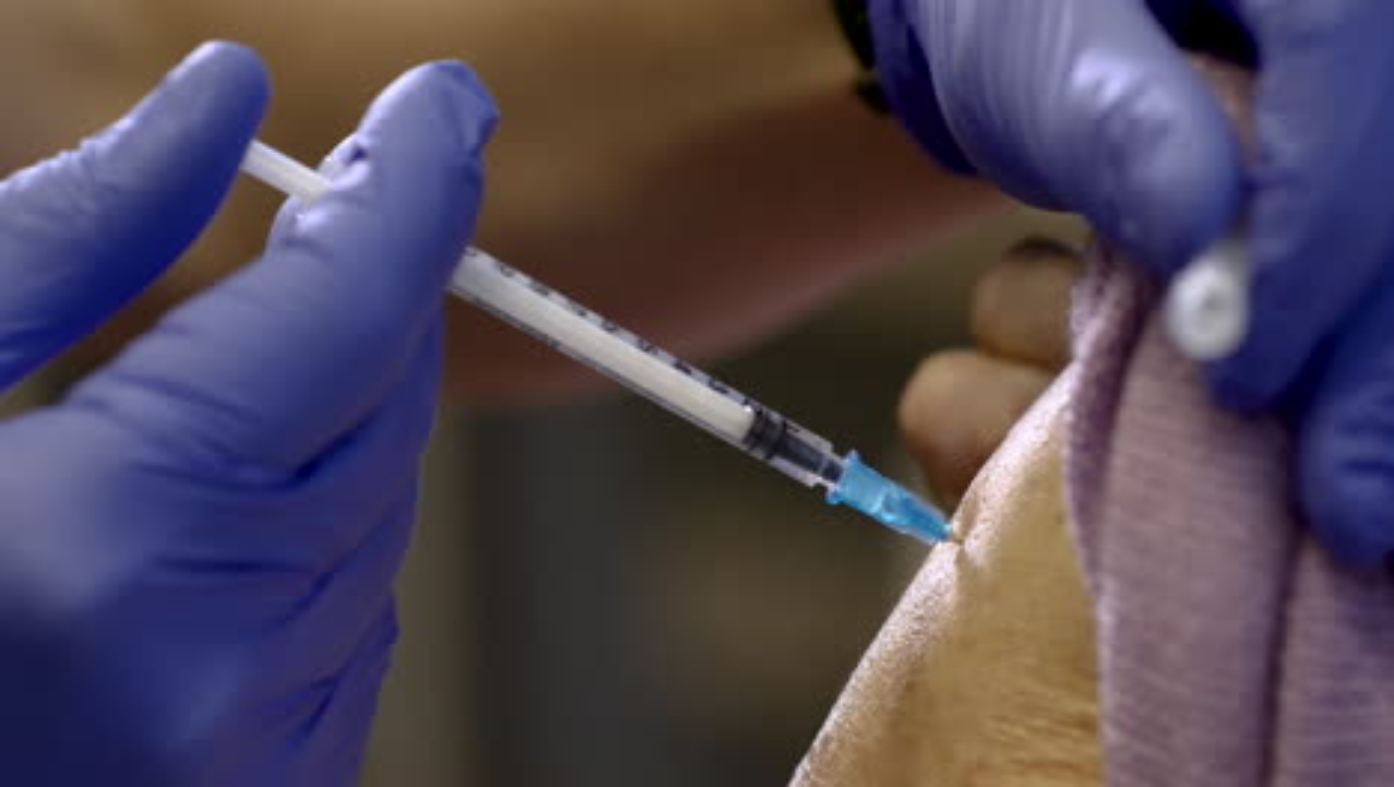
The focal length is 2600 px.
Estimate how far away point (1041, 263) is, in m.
0.362
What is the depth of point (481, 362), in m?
0.480
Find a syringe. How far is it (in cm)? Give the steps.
Pixel: (653, 374)
Opposite edges: (248, 153), (951, 535)
Size in the image = √((951 - 248)² + (535 - 153)²) = 800 px
Physical size ≈ 10.6 cm
Depth = focal length · physical size / size in the image = 2600 · 10.6 / 800 = 34.5 cm
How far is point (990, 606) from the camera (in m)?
0.318
